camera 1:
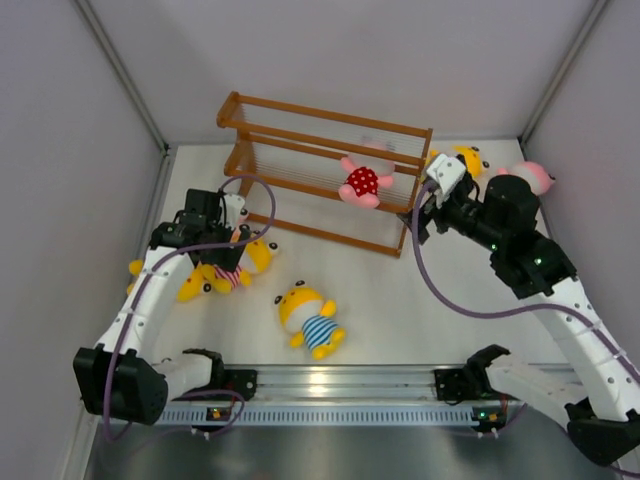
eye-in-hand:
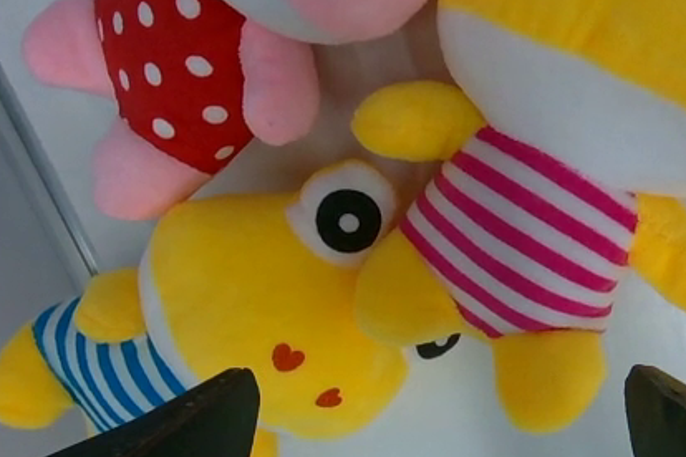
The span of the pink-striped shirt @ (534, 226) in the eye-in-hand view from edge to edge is seven centimetres.
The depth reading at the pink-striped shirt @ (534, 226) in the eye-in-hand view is twenty centimetres.
